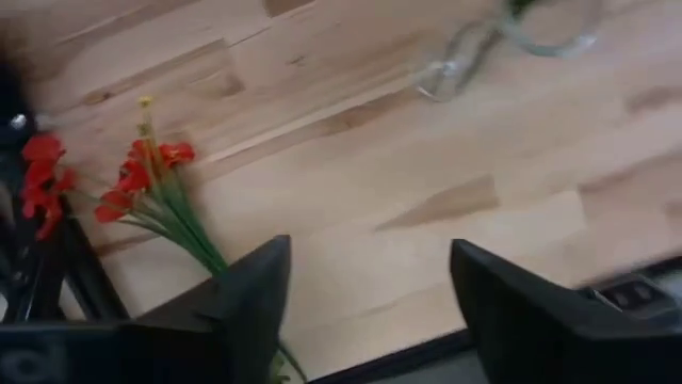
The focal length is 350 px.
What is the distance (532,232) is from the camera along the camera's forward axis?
0.313 meters

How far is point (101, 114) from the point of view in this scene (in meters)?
0.285

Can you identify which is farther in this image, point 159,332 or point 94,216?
point 94,216

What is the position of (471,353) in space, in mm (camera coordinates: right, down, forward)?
(125, 154, 333)

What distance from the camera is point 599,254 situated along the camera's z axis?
1.047 ft

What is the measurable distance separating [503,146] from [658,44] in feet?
0.488

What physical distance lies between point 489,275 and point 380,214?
0.731ft

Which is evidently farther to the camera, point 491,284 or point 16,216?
point 16,216

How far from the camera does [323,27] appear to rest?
10.85 inches

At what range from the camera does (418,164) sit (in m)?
0.298

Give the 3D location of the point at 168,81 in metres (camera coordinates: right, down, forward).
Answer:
(-0.143, -0.093, 0.281)

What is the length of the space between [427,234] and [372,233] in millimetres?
50

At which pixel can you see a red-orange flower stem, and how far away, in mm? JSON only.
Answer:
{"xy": [191, 226], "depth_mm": 291}

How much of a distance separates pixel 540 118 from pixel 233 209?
27.7 centimetres

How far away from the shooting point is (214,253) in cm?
30.1

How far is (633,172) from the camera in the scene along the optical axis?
305 mm

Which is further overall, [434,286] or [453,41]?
[434,286]

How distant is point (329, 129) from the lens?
0.291 m
